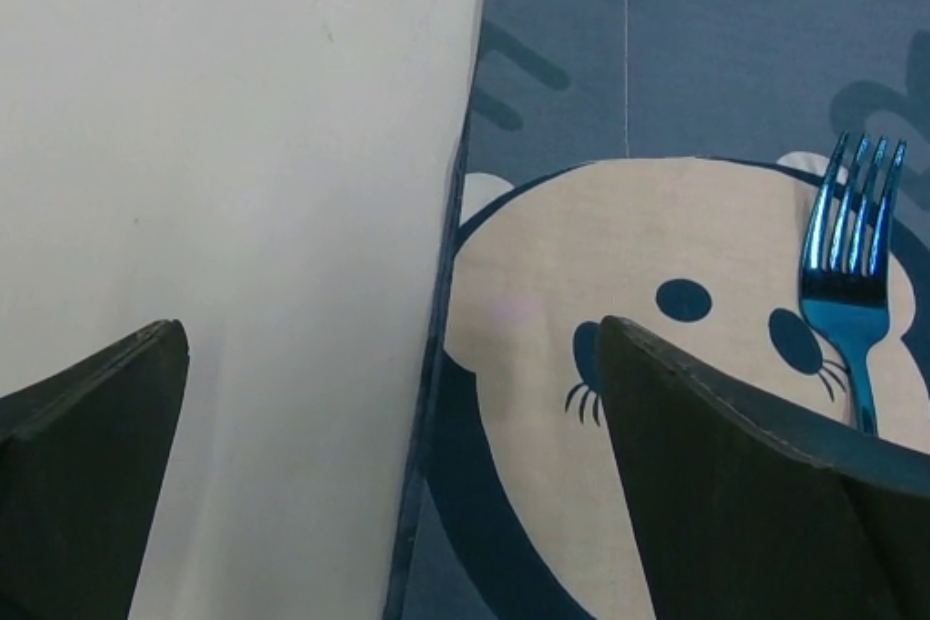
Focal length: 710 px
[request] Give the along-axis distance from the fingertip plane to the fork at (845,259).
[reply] 4.6 centimeters.
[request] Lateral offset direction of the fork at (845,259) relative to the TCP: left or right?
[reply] Right.
